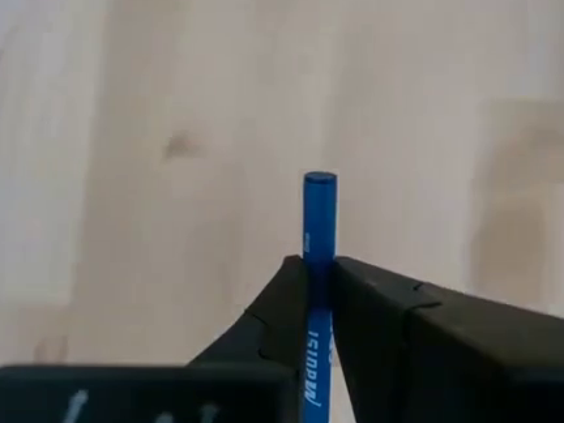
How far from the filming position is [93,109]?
24.5 centimetres

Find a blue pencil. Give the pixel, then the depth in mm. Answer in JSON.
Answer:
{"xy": [319, 233], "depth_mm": 97}

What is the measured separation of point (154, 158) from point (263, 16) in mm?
105

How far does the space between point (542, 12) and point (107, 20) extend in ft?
0.847

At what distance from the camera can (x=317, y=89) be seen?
0.817ft

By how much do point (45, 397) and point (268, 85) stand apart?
0.760ft

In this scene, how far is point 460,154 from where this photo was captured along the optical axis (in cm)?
25.1

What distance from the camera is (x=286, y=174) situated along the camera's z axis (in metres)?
0.248

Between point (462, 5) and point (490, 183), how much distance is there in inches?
4.20

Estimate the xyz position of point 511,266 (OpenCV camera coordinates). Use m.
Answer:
(0.134, 0.032, 0.252)

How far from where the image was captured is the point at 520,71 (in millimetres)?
252

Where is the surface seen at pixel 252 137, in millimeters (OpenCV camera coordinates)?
(-17, -43, 248)

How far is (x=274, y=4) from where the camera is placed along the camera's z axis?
248 mm

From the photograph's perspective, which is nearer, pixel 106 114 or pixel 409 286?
pixel 409 286

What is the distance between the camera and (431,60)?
251mm

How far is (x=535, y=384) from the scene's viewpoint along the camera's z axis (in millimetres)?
37

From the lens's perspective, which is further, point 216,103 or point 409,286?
point 216,103
